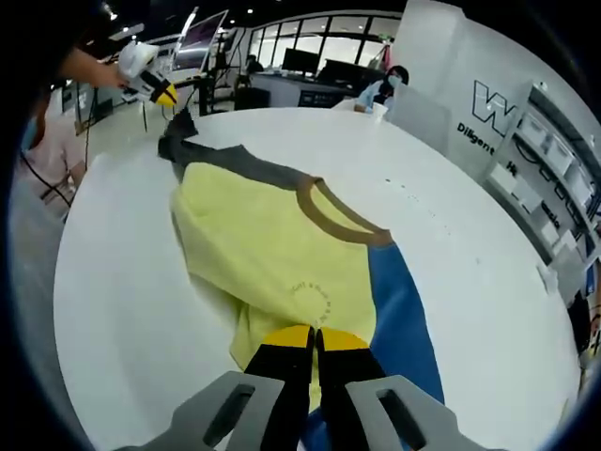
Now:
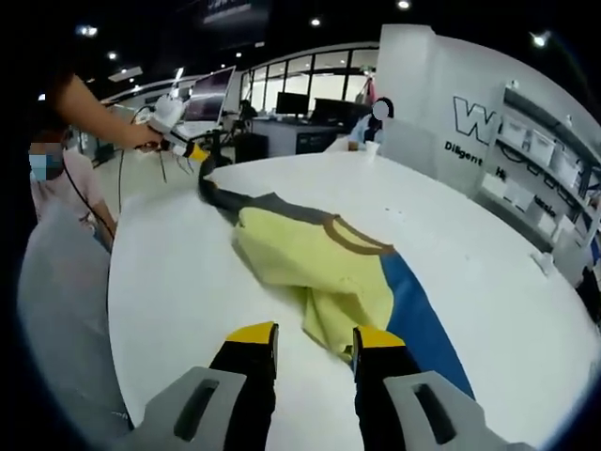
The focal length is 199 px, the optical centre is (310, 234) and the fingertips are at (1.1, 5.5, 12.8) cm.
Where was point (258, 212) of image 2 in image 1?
[208, 170]
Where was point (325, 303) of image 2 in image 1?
[260, 324]
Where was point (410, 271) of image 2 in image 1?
[409, 274]
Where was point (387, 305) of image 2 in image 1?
[367, 332]
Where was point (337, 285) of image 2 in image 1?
[288, 299]
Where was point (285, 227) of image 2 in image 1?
[241, 194]
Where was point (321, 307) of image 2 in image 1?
[254, 328]
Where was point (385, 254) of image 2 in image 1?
[376, 243]
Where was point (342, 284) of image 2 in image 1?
[298, 295]
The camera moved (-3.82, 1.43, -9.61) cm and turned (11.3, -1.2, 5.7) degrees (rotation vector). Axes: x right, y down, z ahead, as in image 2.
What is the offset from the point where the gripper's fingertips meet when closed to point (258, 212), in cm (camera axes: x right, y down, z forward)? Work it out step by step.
Same point in image 1: (208, 170)
Lens distortion: too large to triangulate
Depth by eye ≈ 31.2 cm
Right of the camera ≈ -8.4 cm
Down from the camera ≈ -3.5 cm
From the fingertips = (right, down, depth) - fingertips = (-8.4, -3.5, 31.2) - (1.1, 5.5, 12.8) = (-9.5, -9.0, 18.4) cm
Between the fingers? no
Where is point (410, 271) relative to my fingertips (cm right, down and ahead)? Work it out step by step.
Same point in image 1: (409, 274)
Lens distortion: small
Corrected for the turn = (409, 274) rotated by (-11.3, 1.2, -5.7) degrees = (426, 306)
Disparity in y = 306 - 271 = 35 px
Pixels from centre = 306 - 234 = 72 px
Depth = (focal length × move down - pixels from centre × move ahead) / disparity = (199 × 1.43 - 72 × (-9.61)) / 35 = (284.57 - (-691.92)) / 35 = 976.49 / 35 = 27.9 cm
Right of the camera ≈ 15.6 cm
Down from the camera ≈ 5.7 cm
From the fingertips = (right, down, depth) - fingertips = (15.6, 5.7, 27.9) - (1.1, 5.5, 12.8) = (14.5, 0.2, 15.1) cm
Between the fingers? no
